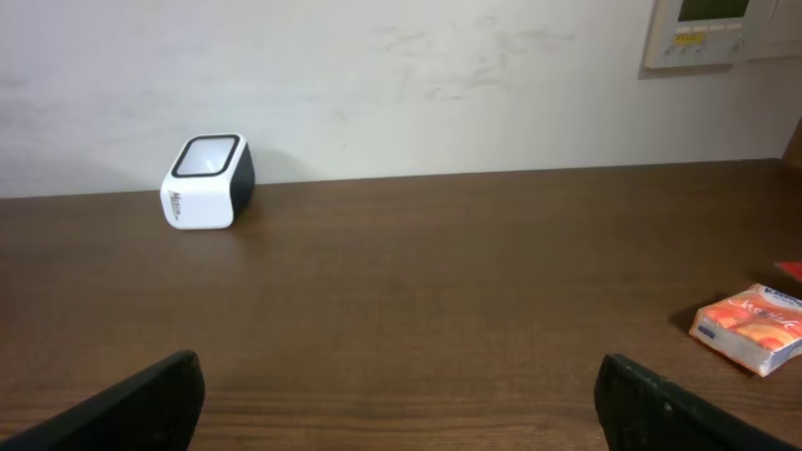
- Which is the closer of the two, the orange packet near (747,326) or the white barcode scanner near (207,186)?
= orange packet
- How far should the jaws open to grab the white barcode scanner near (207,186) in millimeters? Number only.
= 114
